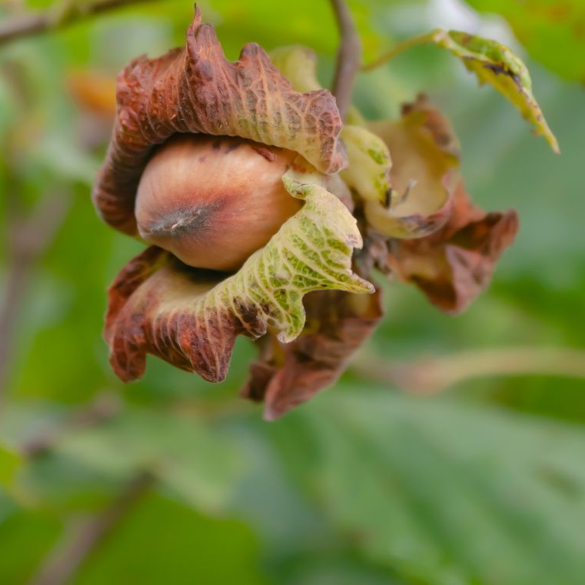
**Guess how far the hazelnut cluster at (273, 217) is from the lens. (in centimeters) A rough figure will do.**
Its depth is about 16 cm.

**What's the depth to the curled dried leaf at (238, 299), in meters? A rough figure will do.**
Close to 0.16 m.

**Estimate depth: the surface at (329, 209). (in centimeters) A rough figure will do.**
16 cm from the camera.

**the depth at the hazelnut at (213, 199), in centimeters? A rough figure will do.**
The depth is 16 cm.

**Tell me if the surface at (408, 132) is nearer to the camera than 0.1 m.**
nope

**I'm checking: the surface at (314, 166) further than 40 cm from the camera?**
nope

